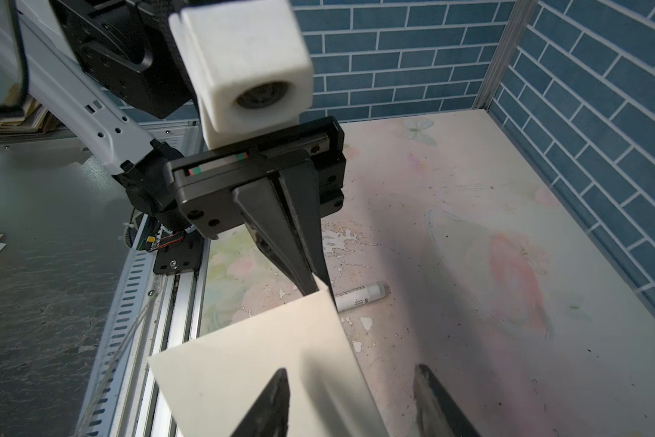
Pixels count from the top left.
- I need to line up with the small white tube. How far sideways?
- Right 4.3 centimeters
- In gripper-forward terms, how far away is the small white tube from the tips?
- About 25.2 centimeters
